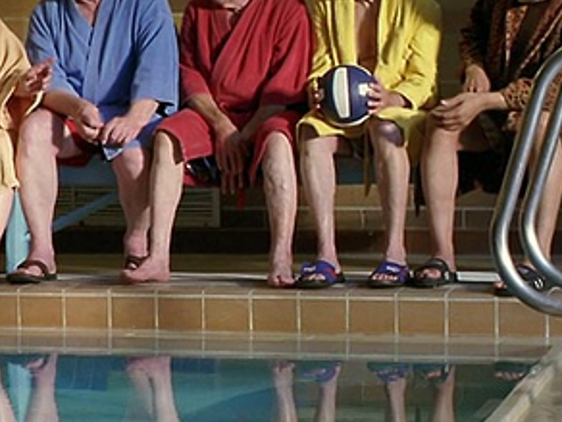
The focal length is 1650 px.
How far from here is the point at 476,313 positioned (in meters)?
4.92

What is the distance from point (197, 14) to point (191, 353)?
139 cm

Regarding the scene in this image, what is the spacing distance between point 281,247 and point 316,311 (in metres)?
0.27

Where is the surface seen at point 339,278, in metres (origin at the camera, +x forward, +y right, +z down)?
(5.27, 0.19, 0.22)

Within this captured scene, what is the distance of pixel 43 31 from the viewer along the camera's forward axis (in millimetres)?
5641

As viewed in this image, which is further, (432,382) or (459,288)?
(459,288)

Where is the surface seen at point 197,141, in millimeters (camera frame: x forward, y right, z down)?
(5324, -271, -225)

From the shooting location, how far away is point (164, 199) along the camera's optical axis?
5.30m

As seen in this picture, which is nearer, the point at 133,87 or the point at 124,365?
the point at 124,365

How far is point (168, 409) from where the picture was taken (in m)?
3.86

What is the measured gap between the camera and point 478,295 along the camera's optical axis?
4.95 m

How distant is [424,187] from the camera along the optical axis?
16.9ft

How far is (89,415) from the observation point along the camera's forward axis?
382 cm

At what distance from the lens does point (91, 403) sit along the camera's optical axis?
397 cm

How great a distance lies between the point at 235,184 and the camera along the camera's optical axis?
5.35 metres

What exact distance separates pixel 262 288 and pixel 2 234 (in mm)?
1025

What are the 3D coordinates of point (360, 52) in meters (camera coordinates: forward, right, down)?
(5.43, 0.26, -0.52)

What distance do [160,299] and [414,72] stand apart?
1095mm

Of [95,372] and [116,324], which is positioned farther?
[116,324]

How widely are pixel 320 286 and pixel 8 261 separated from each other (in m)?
1.15

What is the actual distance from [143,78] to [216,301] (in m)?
0.81
